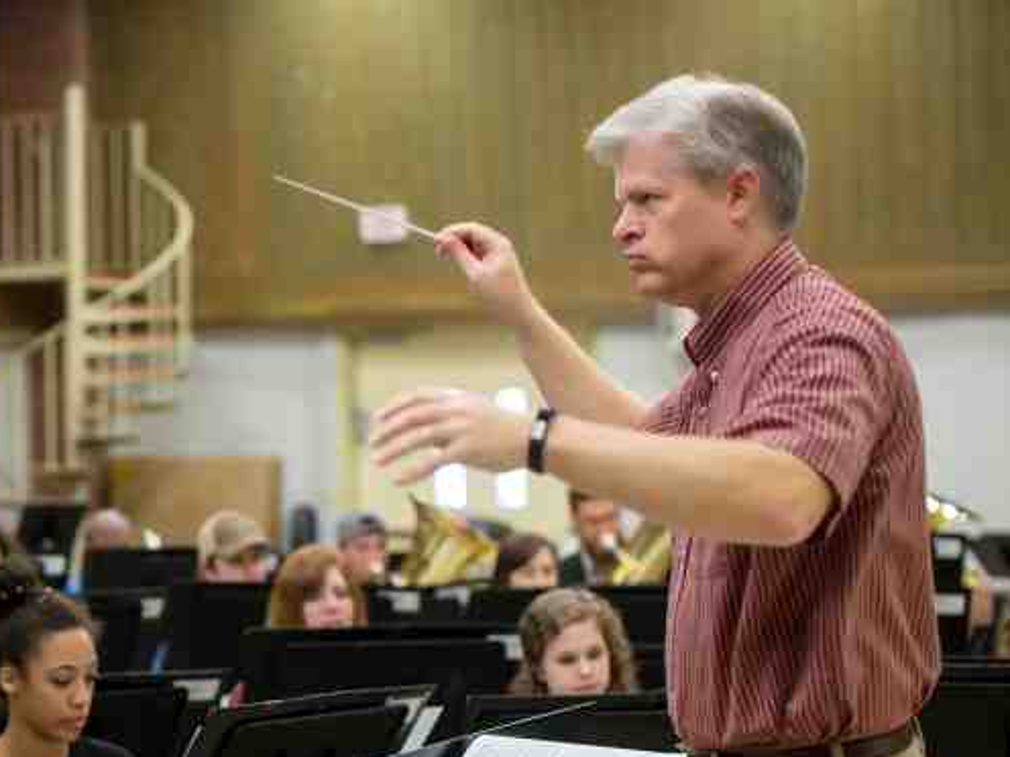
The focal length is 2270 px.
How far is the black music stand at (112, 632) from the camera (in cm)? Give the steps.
Endpoints: (112, 592), (112, 672)
Actual span ≈ 26.8 cm
Span in the image = 672 - 592 = 80 px
Depth = focal length × actual span / span in the image = 2270 × 26.8 / 80 = 760.5 cm
